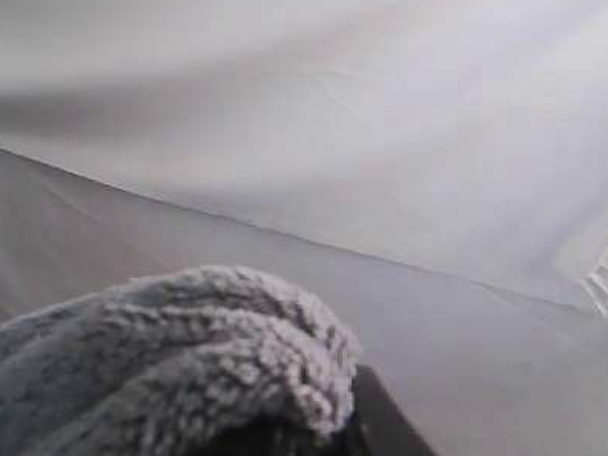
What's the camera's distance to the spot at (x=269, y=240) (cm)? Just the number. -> 108
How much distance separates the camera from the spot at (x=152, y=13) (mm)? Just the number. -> 1021
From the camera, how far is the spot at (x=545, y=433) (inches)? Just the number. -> 39
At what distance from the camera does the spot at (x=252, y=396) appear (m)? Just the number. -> 0.09
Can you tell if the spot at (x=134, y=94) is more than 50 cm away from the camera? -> Yes.
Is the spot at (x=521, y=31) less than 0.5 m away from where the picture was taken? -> No.
